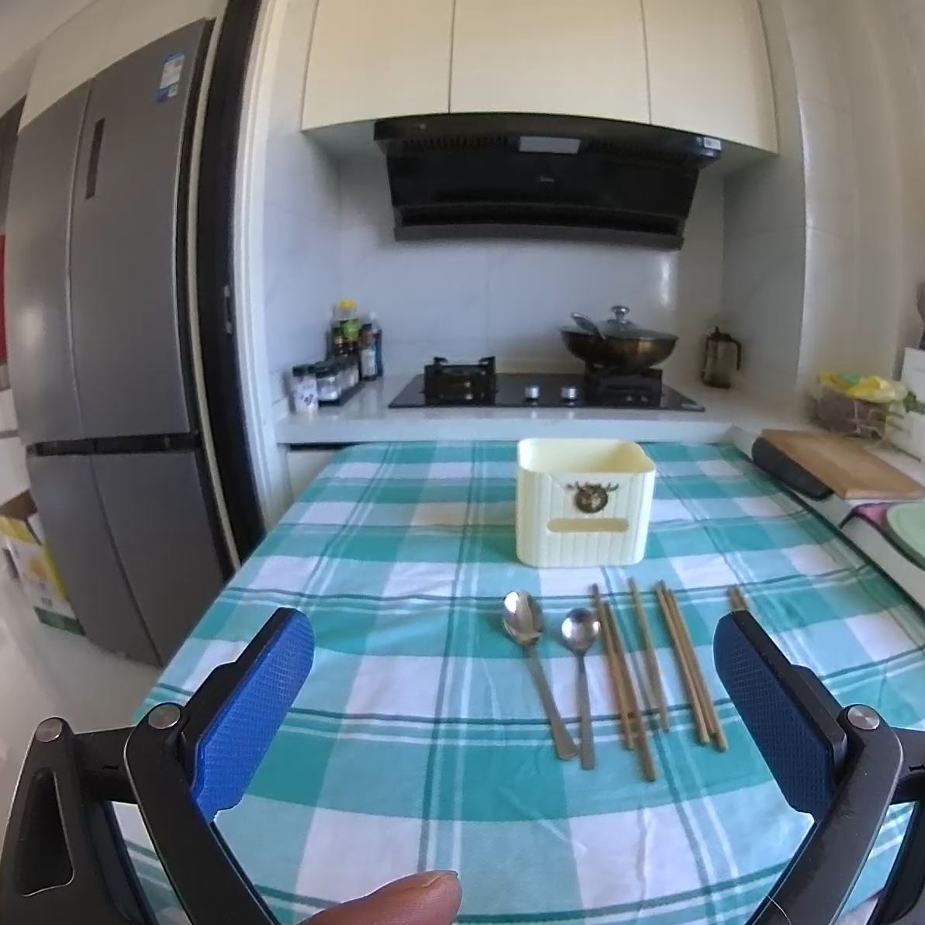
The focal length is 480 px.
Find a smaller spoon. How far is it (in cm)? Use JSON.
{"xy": [581, 627], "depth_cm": 44.2}
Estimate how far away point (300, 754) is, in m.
0.302
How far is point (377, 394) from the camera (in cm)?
121.5
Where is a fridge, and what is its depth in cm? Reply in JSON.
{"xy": [120, 364], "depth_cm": 83.4}
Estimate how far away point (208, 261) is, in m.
0.754
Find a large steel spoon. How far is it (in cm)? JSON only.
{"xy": [521, 613], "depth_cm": 46.1}
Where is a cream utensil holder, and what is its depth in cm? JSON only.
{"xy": [581, 494], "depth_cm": 53.4}
